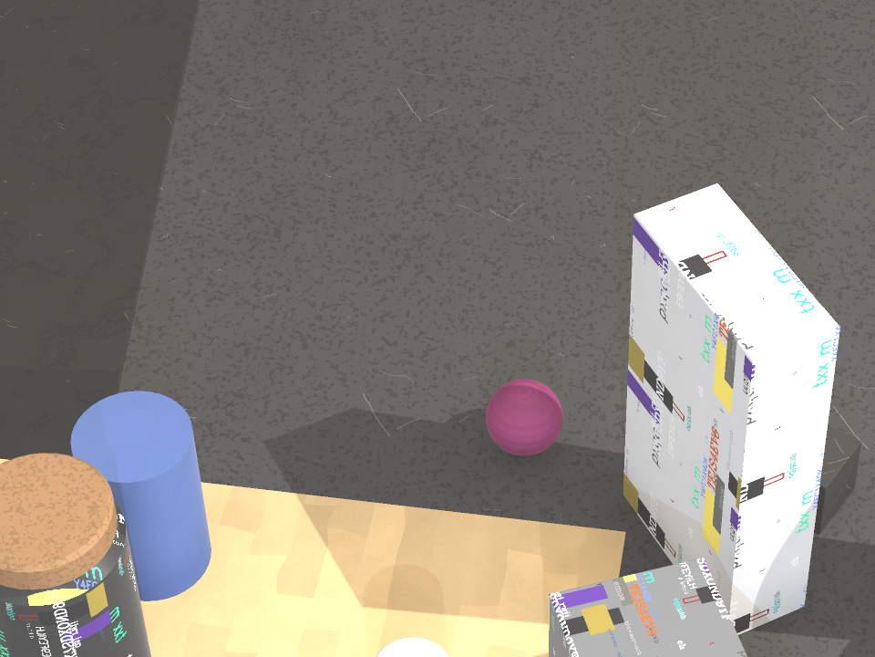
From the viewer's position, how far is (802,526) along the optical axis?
1.043m

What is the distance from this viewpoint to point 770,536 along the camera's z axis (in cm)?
103.6

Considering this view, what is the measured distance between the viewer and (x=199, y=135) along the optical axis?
1.324 m

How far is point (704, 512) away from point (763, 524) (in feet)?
0.104

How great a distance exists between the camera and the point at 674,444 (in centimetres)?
105.4

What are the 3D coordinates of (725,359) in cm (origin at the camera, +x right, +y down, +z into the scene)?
(11.6, 1.2, 97.0)

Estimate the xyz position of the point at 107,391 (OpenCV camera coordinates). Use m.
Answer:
(-0.313, 0.060, 2.290)

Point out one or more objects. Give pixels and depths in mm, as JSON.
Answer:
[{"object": "ball", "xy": [524, 417], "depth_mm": 1131}]

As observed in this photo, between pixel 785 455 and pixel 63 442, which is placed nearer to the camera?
pixel 785 455

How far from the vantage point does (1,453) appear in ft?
7.353

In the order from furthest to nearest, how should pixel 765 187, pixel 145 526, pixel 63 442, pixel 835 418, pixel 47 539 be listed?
pixel 63 442, pixel 765 187, pixel 835 418, pixel 145 526, pixel 47 539

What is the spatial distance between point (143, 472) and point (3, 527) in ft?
0.333

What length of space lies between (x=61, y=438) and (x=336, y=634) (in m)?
1.205

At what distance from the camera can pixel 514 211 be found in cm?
127.4

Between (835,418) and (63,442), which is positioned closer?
(835,418)

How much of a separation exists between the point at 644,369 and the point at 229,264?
285 mm

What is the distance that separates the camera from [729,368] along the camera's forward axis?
96.9cm

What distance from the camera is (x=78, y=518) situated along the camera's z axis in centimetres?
95.8
